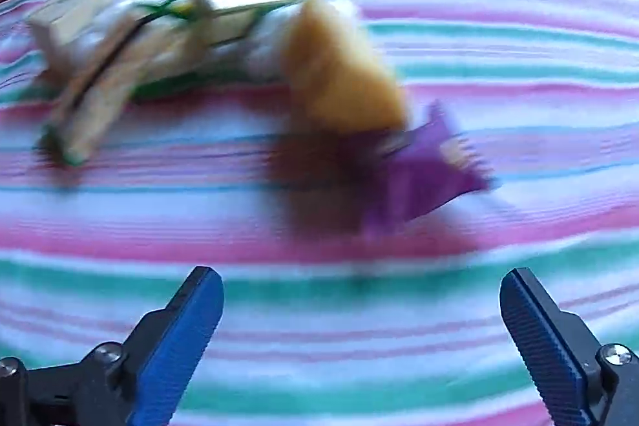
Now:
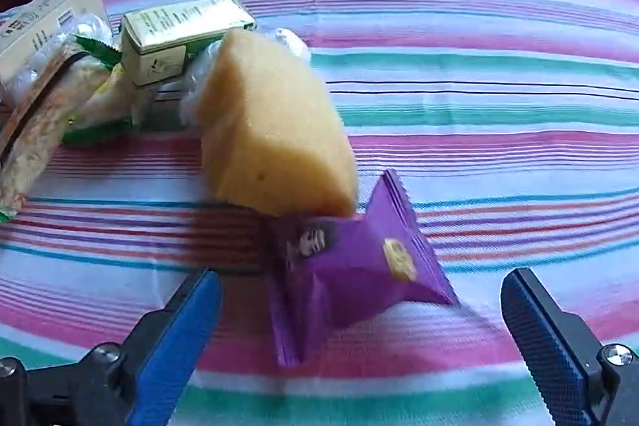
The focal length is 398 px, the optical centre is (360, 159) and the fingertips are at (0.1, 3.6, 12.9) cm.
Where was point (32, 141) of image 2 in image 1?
[107, 90]
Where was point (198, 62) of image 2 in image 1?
[260, 26]
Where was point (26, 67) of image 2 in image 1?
[86, 31]
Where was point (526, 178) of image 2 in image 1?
[532, 116]
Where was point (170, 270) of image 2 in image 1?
[260, 188]
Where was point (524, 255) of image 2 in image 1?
[535, 170]
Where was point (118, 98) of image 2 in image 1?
[185, 56]
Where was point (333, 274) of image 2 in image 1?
[413, 164]
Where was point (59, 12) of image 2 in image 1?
out of view
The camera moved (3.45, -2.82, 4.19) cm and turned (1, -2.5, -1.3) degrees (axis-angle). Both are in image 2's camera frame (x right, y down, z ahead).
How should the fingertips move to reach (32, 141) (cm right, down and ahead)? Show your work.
Same point in image 1: (107, 90)
Lens distortion: too large to triangulate
Depth: about 14.6 cm
Right of the camera: about -16.1 cm
Down from the camera: about -0.9 cm
Offset = (right, down, depth) - fingertips = (-16.1, -0.9, 14.6) - (0.1, 3.6, 12.9) = (-16.2, -4.5, 1.7) cm
Between the fingers? no
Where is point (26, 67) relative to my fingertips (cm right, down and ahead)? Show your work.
Same point in image 1: (86, 31)
Lens distortion: too large to triangulate
Depth: about 17.1 cm
Right of the camera: about -20.1 cm
Down from the camera: about -5.6 cm
Offset = (right, down, depth) - fingertips = (-20.1, -5.6, 17.1) - (0.1, 3.6, 12.9) = (-20.2, -9.2, 4.2) cm
Between the fingers? no
